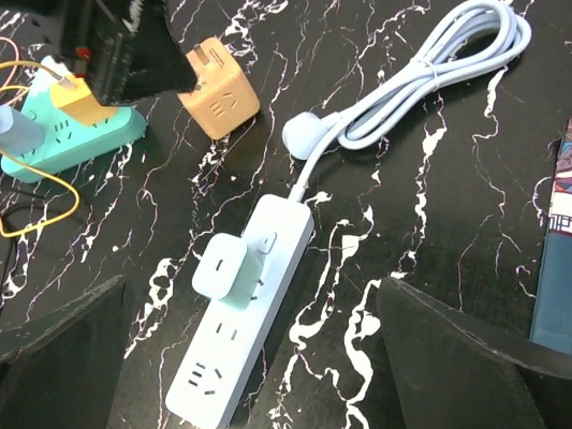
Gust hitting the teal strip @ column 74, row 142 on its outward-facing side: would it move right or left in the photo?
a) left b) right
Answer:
b
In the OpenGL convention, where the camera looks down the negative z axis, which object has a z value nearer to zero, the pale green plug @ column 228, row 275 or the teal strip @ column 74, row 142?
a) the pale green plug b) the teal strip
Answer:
a
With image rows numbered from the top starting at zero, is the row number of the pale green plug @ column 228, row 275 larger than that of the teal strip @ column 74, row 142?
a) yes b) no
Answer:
a
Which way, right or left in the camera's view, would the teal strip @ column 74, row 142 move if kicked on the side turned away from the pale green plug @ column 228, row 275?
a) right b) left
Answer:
a
